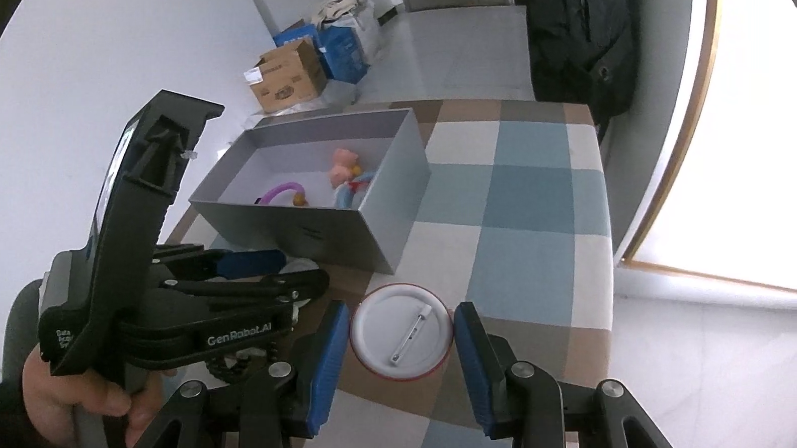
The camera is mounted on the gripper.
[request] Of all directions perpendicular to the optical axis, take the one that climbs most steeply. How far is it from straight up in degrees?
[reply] 48
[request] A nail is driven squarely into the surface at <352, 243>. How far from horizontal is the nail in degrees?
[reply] 0
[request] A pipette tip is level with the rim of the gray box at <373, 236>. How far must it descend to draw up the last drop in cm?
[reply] 6.0
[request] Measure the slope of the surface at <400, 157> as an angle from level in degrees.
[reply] 89
